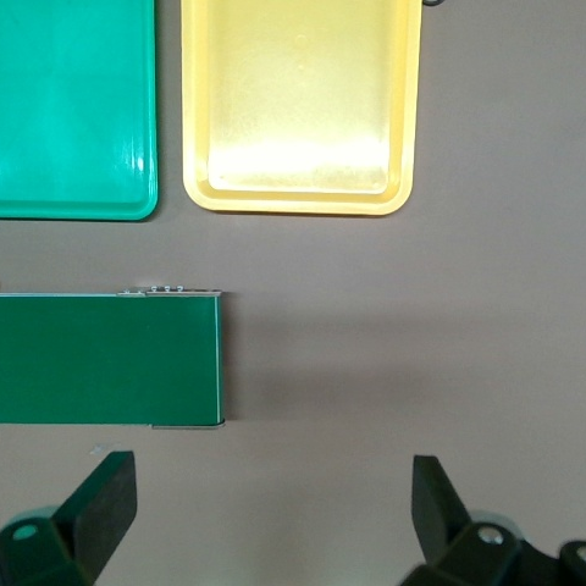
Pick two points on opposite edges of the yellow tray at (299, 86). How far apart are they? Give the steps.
Real size ≈ 26.4 cm
Edges: (183, 107), (415, 107)
Size in the image = 415 - 183 = 232 px
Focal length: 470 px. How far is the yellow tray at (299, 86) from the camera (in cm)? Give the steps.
Depth = focal length × real size / size in the image = 470 × 26.4 / 232 = 53.5 cm
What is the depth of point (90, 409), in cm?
53.8
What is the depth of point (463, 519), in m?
0.115
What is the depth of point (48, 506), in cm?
63.2
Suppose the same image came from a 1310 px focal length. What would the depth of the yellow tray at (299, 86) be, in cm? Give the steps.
Depth = focal length × real size / size in the image = 1310 × 26.4 / 232 = 149.1 cm
